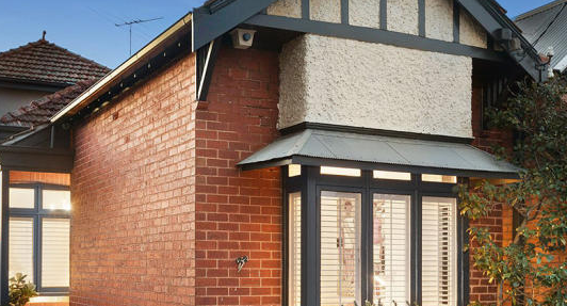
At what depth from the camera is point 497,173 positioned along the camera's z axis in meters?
8.58

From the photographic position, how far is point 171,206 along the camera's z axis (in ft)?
28.6

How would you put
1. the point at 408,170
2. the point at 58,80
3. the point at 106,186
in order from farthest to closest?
the point at 58,80 > the point at 106,186 > the point at 408,170

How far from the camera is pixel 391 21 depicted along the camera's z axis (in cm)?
879

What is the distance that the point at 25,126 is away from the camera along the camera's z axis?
14.3 m

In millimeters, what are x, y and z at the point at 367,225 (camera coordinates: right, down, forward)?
(881, 766, 8372)

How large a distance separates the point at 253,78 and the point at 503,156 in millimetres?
3124

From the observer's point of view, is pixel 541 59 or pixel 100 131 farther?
pixel 100 131

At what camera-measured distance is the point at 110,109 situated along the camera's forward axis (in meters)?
11.1

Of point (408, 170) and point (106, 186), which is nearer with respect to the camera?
point (408, 170)

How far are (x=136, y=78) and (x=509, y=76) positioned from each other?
14.9 ft

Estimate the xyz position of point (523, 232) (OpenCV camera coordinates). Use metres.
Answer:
(2.56, 0.86, 8.53)

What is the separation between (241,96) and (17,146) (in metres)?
5.16

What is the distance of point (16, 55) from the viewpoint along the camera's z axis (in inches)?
731

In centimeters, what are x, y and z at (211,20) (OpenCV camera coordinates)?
(-69, -127, 766)

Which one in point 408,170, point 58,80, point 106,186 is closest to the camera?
point 408,170

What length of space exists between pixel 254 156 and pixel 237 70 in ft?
3.14

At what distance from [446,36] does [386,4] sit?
852mm

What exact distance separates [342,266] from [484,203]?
1.77 meters

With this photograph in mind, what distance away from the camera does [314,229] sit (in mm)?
7958

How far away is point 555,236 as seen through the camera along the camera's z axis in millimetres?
8384

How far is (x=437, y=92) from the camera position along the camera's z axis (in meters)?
9.00
